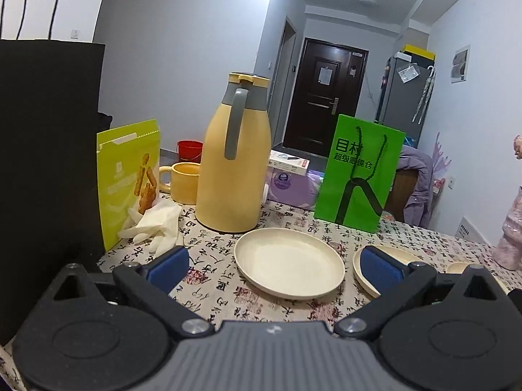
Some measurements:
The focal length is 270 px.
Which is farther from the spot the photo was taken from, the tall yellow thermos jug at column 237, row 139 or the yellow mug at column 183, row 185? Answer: yellow mug
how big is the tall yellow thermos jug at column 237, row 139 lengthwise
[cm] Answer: 31.5
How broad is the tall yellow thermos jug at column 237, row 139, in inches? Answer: 5.2
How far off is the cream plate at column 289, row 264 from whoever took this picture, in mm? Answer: 484
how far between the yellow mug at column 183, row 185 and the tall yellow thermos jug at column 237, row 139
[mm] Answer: 230
